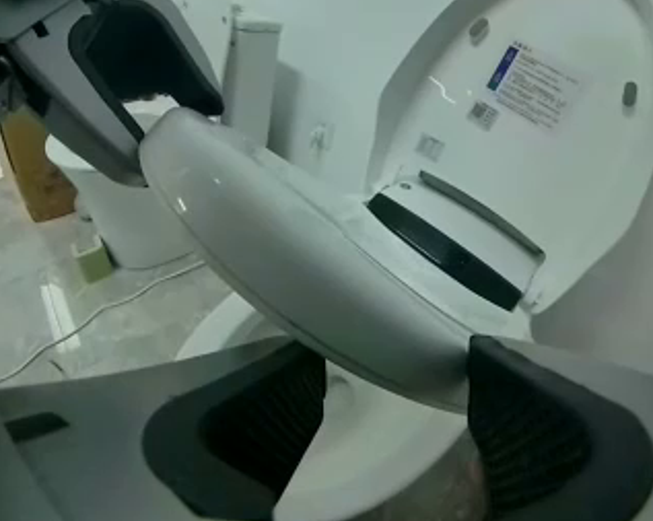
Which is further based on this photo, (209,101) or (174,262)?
(174,262)

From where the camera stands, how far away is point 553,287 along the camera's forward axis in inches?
15.67

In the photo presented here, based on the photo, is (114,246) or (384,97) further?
(114,246)

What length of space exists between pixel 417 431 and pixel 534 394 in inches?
18.71

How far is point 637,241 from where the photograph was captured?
0.395 m

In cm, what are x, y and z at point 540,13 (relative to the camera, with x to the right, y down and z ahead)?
(31.8, -37.3, 30.7)

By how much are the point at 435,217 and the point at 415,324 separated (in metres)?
0.446

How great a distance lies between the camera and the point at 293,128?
931 millimetres

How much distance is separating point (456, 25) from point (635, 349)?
0.756m

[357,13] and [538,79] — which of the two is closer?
[538,79]

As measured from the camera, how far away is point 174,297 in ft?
3.018

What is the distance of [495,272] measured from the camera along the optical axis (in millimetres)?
433

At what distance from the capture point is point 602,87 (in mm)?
288

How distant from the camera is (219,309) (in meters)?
0.479

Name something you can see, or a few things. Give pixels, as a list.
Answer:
- seat (291, 237)

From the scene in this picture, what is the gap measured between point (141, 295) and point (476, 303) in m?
0.895

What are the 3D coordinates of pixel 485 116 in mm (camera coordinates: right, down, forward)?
(252, -229, 422)

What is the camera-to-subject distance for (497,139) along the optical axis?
421mm
